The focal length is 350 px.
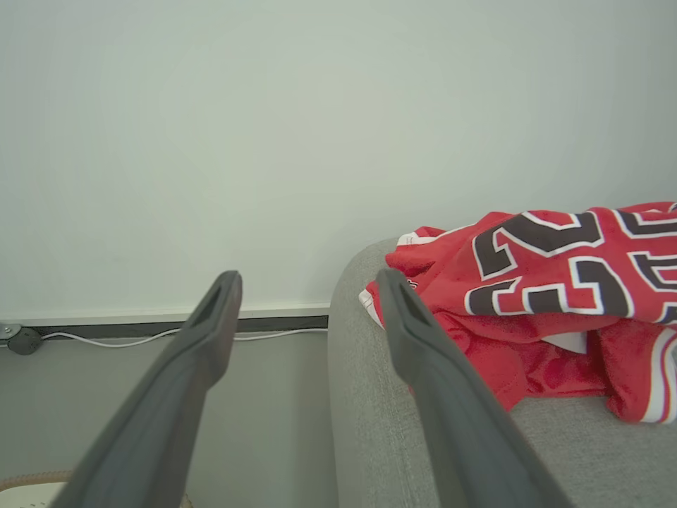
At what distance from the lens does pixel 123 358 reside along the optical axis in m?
0.634

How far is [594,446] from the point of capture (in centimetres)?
21.1

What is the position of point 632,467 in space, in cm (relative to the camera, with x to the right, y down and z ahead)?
(16.1, 11.7, 19.9)

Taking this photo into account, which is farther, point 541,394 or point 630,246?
point 541,394

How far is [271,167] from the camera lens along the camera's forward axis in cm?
53.1

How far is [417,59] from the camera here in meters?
0.469

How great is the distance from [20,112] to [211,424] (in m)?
0.550

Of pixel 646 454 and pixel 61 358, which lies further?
pixel 61 358

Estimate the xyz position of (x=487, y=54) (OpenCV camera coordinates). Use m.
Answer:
(0.196, -0.263, 0.473)

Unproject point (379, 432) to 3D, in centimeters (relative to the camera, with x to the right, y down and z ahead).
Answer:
(3.0, 13.3, 26.4)

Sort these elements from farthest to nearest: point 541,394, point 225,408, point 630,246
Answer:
point 225,408
point 541,394
point 630,246

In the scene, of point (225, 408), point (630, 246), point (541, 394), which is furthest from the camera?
point (225, 408)

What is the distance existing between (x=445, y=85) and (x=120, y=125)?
1.525ft

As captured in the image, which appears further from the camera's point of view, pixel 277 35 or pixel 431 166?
pixel 431 166

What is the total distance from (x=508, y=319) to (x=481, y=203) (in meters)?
0.421

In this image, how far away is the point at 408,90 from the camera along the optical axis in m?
0.491

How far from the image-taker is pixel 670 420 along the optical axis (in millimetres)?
214

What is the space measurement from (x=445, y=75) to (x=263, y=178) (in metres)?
0.295

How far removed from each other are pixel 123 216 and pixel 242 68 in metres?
0.313

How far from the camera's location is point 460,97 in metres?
0.503

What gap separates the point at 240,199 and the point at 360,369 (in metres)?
0.354

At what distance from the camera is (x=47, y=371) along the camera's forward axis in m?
0.598

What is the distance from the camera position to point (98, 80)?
43.2 centimetres
